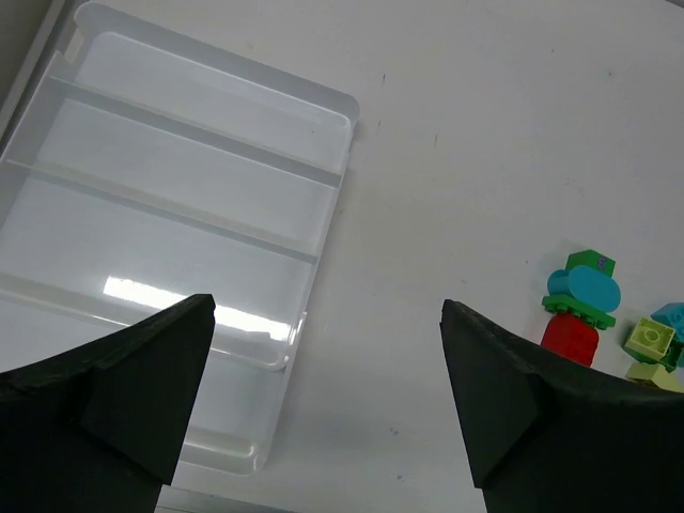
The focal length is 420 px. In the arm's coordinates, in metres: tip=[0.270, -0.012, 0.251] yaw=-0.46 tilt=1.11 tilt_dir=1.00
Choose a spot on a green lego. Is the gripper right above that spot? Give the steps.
Green lego: at (559, 304)
Where the gripper would land: (277, 335)
Error right in the picture ~ 0.277 m
Error up in the picture ~ 0.034 m
Picture right, in the arm's axes = (cos(yaw), sin(yaw)) = (cos(-0.46), sin(-0.46)) = (0.896, -0.444)
Picture up, in the arm's axes = (-sin(yaw), cos(yaw)) = (0.444, 0.896)
Move = error right * picture right + error up * picture up = 0.277 * (0.896, -0.444) + 0.034 * (0.444, 0.896) = (0.263, -0.093) m
Goal = tip + move = (0.270, -0.012) + (0.263, -0.093) = (0.533, -0.105) m
Length of the move = sqrt(0.263**2 + (-0.093)**2) = 0.279 m
Lined up (within 0.02 m)? 0.279 >= 0.02, so no
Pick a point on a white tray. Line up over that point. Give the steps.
White tray: at (172, 166)
Where the gripper would land: (277, 335)
Error right in the picture ~ -0.102 m
Error up in the picture ~ 0.150 m
Picture right, in the arm's axes = (cos(yaw), sin(yaw)) = (cos(-0.46), sin(-0.46)) = (0.896, -0.444)
Picture up, in the arm's axes = (-sin(yaw), cos(yaw)) = (0.444, 0.896)
Move = error right * picture right + error up * picture up = -0.102 * (0.896, -0.444) + 0.150 * (0.444, 0.896) = (-0.025, 0.180) m
Goal = tip + move = (0.270, -0.012) + (-0.025, 0.180) = (0.245, 0.168) m
Length of the move = sqrt((-0.025)**2 + 0.180**2) = 0.182 m
Lined up to begin with (within 0.02 m)? 0.182 >= 0.02, so no
